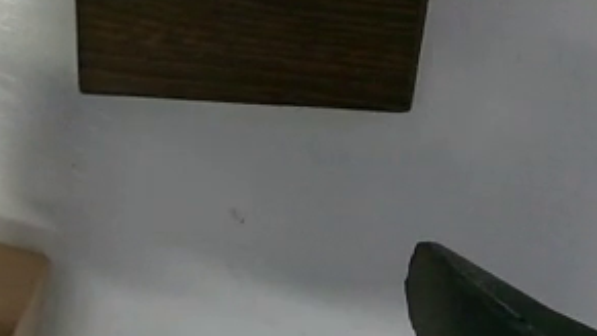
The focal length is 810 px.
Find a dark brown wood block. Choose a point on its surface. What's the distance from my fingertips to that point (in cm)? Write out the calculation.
Where the fingertips would meet: at (173, 261), depth ≈ 14.9 cm
Dark brown wood block: at (298, 13), depth ≈ 13.6 cm
Ahead = object depth - fingertip depth = 13.6 - 14.9 = -1.3 cm
Right of the fingertips ≈ 2.1 cm
Down from the fingertips ≈ -4.3 cm
Distance = √(ahead² + right² + down²) = √((-1.3)² + 2.1² + (-4.3)²) = 5.0 cm
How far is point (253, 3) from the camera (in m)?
0.135
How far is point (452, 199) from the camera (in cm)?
16.5
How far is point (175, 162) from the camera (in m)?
0.167
